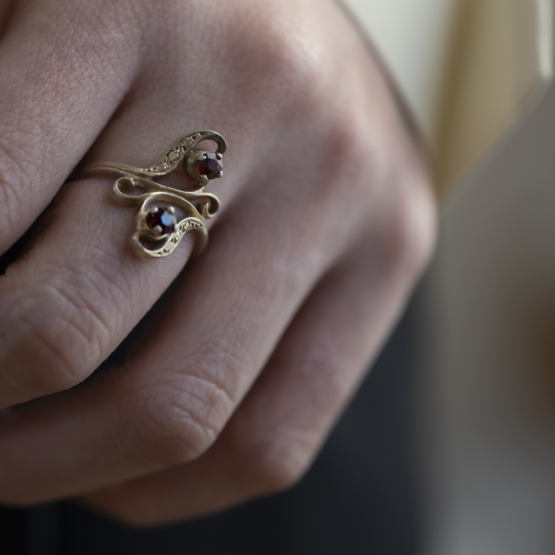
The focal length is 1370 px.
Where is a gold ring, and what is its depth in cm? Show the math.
Location: (167, 201)
Endpoints: (131, 237), (224, 140)
Size in pixels = √((224 − 131)² + (237 − 140)²) = 134 px
Physical size ≈ 2.1 cm
Distance = focal length × physical size ÷ size in pixels = 1370 × 2.1 ÷ 134 = 21.5 cm
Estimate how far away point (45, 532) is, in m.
0.30
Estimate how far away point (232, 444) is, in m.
0.24
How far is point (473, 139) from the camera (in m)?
0.27
